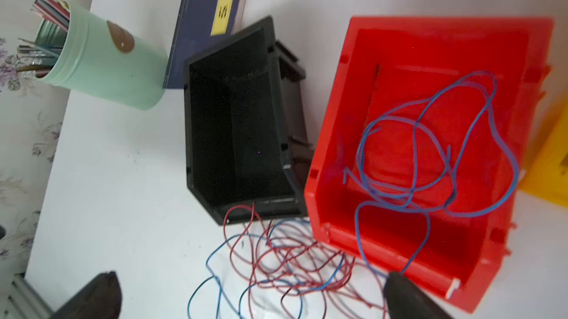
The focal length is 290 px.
the black bin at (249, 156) approach-axis distance ahead of gripper = 0.238 m
the dark blue book approach-axis distance ahead of gripper = 0.396 m
vertical end effector jog to the dark blue book in wrist frame = 0.046 m up
the dark blue book L-R distance from jaws = 0.053 m left
